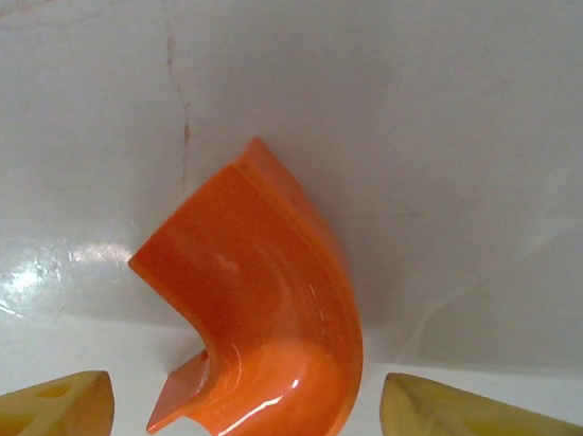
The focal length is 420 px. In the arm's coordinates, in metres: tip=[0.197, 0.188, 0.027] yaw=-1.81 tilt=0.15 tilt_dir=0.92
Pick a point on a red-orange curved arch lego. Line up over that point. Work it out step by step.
Red-orange curved arch lego: at (265, 328)
Where the gripper would land: (248, 389)
Gap right in the picture ≈ 0.003 m
Gap up in the picture ≈ 0.017 m
Picture right, in the arm's axes = (cos(yaw), sin(yaw)) = (cos(-1.81), sin(-1.81)) = (-0.237, -0.972)
Picture up, in the arm's axes = (-sin(yaw), cos(yaw)) = (0.972, -0.237)
Move = gap right · picture right + gap up · picture up = 0.003 · (-0.237, -0.972) + 0.017 · (0.972, -0.237) = (0.016, -0.007) m
Target = tip + move = (0.197, 0.188) + (0.016, -0.007) = (0.213, 0.181) m
Distance to move = √(0.016² + (-0.007)²) = 0.017 m
Lined up already (within 0.02 m)? 0.017 < 0.02, so yes
